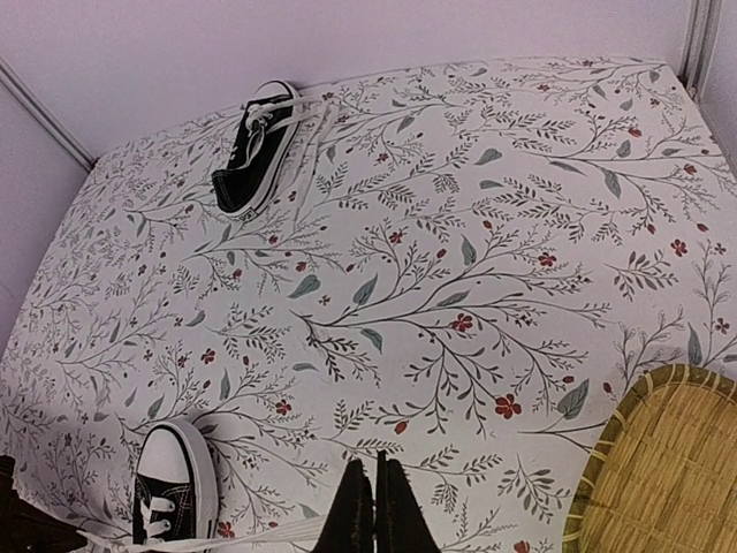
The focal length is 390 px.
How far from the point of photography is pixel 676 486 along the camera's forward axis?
182 millimetres

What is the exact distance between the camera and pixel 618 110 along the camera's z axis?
36.3 centimetres

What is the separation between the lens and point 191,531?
0.24m

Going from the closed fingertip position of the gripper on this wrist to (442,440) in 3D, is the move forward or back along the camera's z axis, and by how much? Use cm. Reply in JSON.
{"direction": "forward", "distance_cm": 16.8}

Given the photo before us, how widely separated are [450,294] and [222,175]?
0.897 ft

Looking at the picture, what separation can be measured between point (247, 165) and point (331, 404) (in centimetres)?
29.1

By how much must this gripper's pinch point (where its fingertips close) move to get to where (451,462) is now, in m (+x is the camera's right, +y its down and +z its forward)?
(0.056, 0.081, 0.159)

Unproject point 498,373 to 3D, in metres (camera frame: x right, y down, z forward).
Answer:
(0.094, 0.073, 0.274)

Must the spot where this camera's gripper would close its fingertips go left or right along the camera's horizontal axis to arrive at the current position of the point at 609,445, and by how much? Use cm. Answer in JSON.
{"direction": "right", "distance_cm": 14.7}

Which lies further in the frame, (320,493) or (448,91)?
(448,91)

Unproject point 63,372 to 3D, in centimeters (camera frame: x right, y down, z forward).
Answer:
(-42.9, 13.8, 42.3)

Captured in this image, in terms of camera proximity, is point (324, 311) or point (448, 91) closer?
point (324, 311)

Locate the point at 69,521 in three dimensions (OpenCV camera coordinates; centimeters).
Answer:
(-35.5, 29.2, 30.4)

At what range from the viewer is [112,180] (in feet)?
2.12

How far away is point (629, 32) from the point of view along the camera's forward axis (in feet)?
1.23

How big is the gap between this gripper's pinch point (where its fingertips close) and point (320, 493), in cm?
21.0

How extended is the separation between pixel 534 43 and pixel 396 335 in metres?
0.43

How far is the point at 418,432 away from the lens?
27.0 centimetres

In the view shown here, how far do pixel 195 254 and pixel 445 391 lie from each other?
331mm

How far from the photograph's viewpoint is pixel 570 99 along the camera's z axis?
0.39 metres

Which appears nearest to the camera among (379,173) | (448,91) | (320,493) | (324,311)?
(320,493)

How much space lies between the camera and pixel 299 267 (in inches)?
14.97

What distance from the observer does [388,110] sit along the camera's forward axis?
1.541 feet

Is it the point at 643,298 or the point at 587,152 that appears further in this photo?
the point at 587,152

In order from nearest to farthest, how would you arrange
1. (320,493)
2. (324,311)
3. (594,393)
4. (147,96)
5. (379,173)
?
(594,393) < (320,493) < (324,311) < (379,173) < (147,96)

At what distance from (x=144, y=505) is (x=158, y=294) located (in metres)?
0.26

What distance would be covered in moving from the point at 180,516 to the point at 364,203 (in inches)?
13.32
